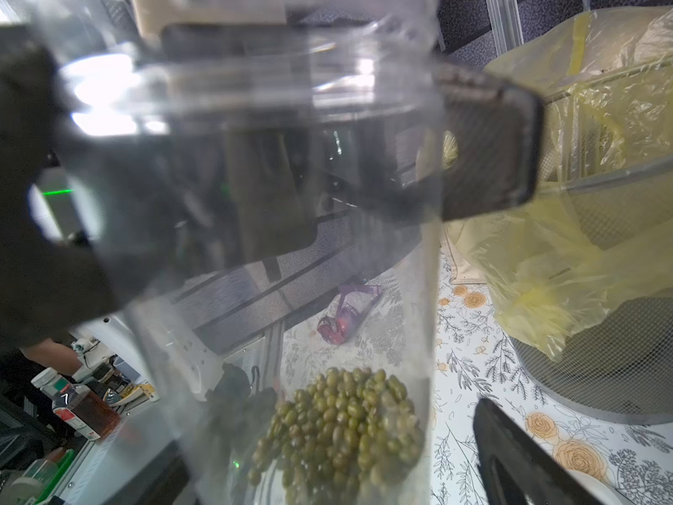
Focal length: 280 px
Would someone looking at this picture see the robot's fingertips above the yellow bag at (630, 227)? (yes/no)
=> No.
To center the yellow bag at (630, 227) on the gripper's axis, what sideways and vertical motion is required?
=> Move the gripper 17.5 centimetres right and 2.4 centimetres up.
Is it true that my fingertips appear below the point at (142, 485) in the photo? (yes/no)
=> No.
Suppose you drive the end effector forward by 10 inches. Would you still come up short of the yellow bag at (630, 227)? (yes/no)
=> No.
